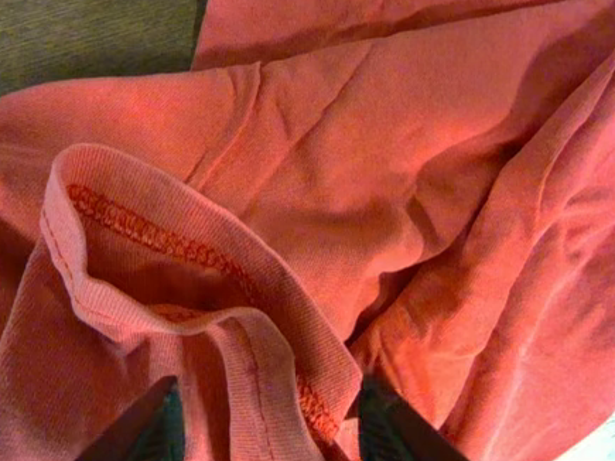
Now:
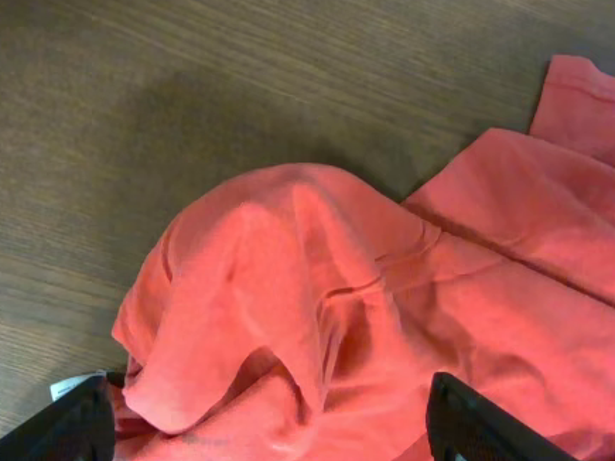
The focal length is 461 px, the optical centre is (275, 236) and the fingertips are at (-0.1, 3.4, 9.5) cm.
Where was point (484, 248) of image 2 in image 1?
[339, 46]
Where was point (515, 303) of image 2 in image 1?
[427, 93]
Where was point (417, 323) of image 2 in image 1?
[313, 212]
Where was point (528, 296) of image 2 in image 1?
[440, 71]
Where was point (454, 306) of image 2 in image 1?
[343, 155]
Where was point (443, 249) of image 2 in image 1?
[280, 87]
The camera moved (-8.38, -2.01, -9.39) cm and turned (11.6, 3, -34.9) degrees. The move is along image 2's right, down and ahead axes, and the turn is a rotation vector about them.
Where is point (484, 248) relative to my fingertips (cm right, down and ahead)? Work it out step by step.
Same point in image 1: (339, 46)
Lens distortion: small
With the camera's turn undone = (339, 46) rotated by (-11.6, -3, 34.9) degrees = (378, 202)
Disparity in x = 378 - 484 = -106 px
Pixels from centre = 378 - 275 = 103 px
Depth = (focal length · move right - pixels from centre · move ahead) / disparity = (461 · (-8.38) - 103 · (-9.39)) / (-106) = (-3863.18 - (-967.17)) / (-106) = -2896.01 / (-106) = 27.3 cm
Right of the camera = (x - centre x) · depth / focal length = (484 - 275) · 27.3 / 461 = 12.4 cm
Down from the camera = (y - centre y) · depth / focal length = (248 - 236) · 27.3 / 461 = 0.7 cm
Offset = (right, down, depth) - fingertips = (12.4, 0.7, 27.3) - (-0.1, 3.4, 9.5) = (12.5, -2.7, 17.8) cm
Between the fingers? no
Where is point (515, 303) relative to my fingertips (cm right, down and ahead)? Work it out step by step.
Same point in image 1: (427, 93)
Lens distortion: small
With the camera's turn undone = (427, 93) rotated by (-11.6, -3, 34.9) degrees = (424, 287)
Disparity in x = 424 - 515 = -91 px
Pixels from centre = 424 - 275 = 149 px
Depth = (focal length · move right - pixels from centre · move ahead) / disparity = (461 · (-8.38) - 149 · (-9.39)) / (-91) = (-3863.18 - (-1399.11)) / (-91) = -2464.07 / (-91) = 27.1 cm
Right of the camera = (x - centre x) · depth / focal length = (515 - 275) · 27.1 / 461 = 14.1 cm
Down from the camera = (y - centre y) · depth / focal length = (303 - 236) · 27.1 / 461 = 3.9 cm
Offset = (right, down, depth) - fingertips = (14.1, 3.9, 27.1) - (-0.1, 3.4, 9.5) = (14.2, 0.5, 17.6) cm
Between the fingers? no
